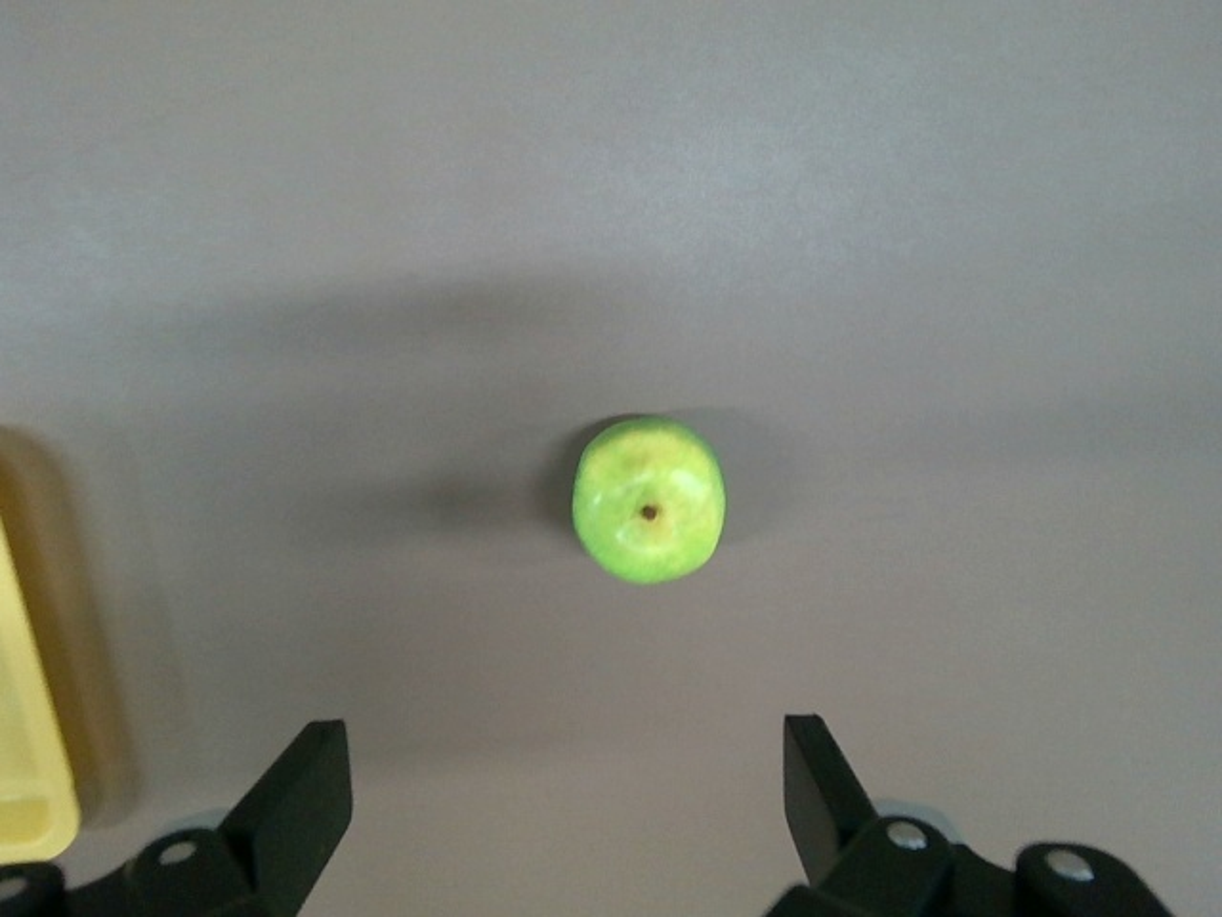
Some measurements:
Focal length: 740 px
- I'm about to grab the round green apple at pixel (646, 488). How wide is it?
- About 0.071 metres.
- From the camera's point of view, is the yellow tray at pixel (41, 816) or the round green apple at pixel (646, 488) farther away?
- The yellow tray.
